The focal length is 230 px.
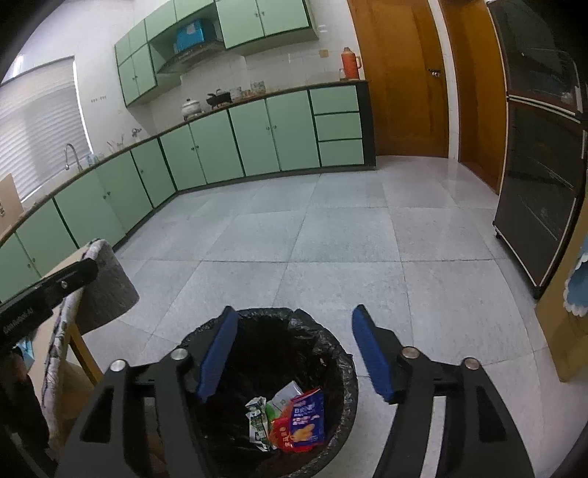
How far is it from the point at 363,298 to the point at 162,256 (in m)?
1.23

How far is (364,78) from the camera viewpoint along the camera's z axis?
5.574ft

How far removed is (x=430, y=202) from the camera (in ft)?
4.00

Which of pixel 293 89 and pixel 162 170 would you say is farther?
pixel 162 170

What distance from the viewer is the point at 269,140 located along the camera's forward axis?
1.80m

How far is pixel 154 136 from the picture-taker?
190.4 cm

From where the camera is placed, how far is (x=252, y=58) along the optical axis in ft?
5.73

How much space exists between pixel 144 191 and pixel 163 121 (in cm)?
127.2

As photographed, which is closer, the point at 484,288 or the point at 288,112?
the point at 484,288

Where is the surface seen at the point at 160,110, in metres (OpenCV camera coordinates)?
(-1.827, -1.895, 2.228)

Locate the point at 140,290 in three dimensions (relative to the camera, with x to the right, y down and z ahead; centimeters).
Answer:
(-87.0, 23.0, 103.7)

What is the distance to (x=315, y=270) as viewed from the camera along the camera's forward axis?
3.082 ft

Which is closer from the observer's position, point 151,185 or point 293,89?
point 293,89

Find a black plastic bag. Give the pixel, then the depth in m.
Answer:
(342,371), 0.287 m

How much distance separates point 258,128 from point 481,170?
2.15 m

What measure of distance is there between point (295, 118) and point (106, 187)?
5.759ft

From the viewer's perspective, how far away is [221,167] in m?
2.06

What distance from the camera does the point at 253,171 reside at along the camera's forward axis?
202.7 centimetres
